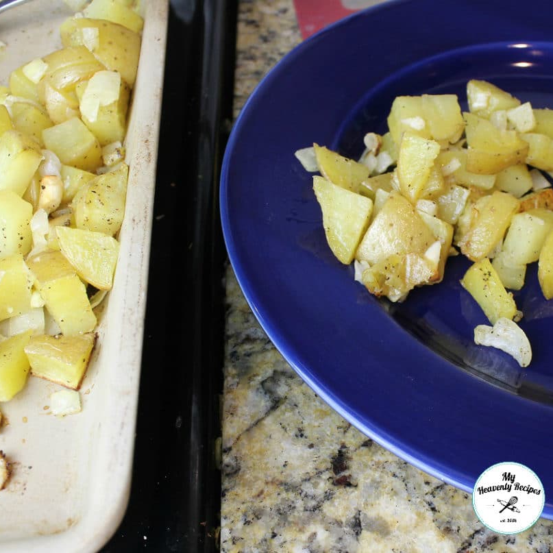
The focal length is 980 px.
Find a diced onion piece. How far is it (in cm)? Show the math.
Location: (505, 340)
Edge pixels: (477, 325), (532, 353)
Span in the image = √((532 − 477)² + (353 − 325)²) = 62 px
Actual span ≈ 2.3 cm
Distance from the camera = focal length × actual span ÷ span in the image = 980 × 2.3 ÷ 62 = 36.4 cm
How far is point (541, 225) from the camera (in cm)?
39.2
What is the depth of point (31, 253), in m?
0.409
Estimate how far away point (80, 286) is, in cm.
38.5
